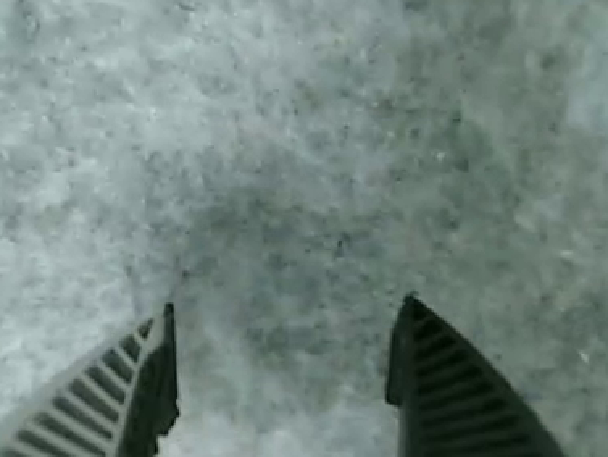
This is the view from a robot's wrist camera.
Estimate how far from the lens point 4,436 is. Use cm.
9.1
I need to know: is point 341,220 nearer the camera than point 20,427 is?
No.
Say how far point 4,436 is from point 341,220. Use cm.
7.2
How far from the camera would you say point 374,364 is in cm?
14.1
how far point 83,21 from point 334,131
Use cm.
5.0
